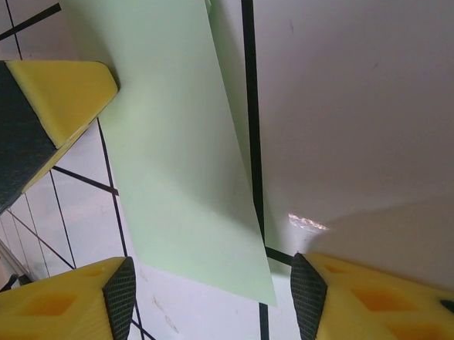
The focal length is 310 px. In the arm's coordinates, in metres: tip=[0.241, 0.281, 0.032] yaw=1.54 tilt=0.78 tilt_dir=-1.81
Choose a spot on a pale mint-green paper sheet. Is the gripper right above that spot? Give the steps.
Pale mint-green paper sheet: pixel (137, 20)
Going straight down, the gripper lands at: (255, 241)
Offset right in the picture ≈ -0.055 m
Offset up in the picture ≈ 0.076 m
Picture right, in the arm's axes = (cos(yaw), sin(yaw)) = (cos(1.54), sin(1.54)) = (0.031, 1.000)
Picture up, in the arm's axes = (-sin(yaw), cos(yaw)) = (-1.000, 0.031)
Move = offset right × picture right + offset up × picture up = -0.055 × (0.031, 1.000) + 0.076 × (-1.000, 0.031) = (-0.078, -0.053) m
New position = tip + move = (0.241, 0.281) + (-0.078, -0.053) = (0.163, 0.228) m
Length of the move = √((-0.078)² + (-0.053)²) = 0.094 m
Lined up (within 0.02 m)? 0.094 ≥ 0.02, so no
